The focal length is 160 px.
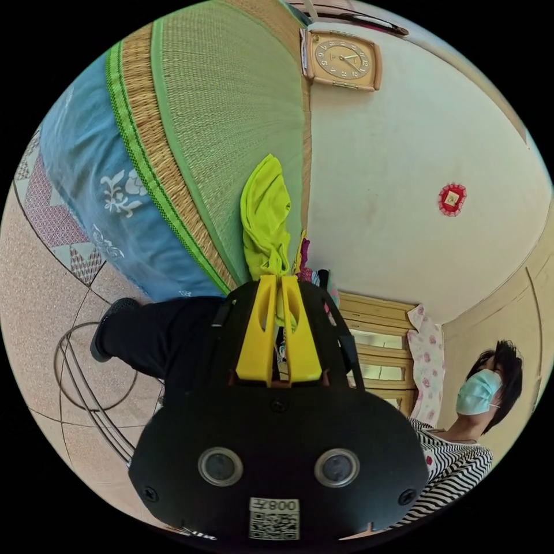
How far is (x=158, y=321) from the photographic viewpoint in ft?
0.789

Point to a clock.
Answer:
(341, 58)

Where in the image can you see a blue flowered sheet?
(92, 173)

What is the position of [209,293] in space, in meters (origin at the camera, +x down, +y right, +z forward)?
(0.021, -0.122, 0.267)

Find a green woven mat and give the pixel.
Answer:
[231, 115]

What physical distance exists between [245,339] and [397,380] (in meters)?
2.158

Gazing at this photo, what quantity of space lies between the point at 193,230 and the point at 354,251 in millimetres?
1494

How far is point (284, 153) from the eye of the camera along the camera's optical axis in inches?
17.03

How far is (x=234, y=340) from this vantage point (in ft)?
0.247

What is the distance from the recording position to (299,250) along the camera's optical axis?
108.0cm

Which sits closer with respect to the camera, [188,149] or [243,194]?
[188,149]

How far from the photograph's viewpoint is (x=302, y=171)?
713 millimetres

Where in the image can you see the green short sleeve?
(265, 220)

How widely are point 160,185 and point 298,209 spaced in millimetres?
816

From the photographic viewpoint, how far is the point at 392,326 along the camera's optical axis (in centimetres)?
164.4

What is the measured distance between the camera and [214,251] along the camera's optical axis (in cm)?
21.7

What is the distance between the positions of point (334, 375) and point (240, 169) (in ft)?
0.986

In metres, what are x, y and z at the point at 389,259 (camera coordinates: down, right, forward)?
(-0.210, 1.058, 1.338)

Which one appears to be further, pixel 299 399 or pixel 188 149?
pixel 188 149

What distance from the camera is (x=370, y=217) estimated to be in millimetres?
1077

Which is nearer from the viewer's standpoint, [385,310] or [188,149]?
[188,149]
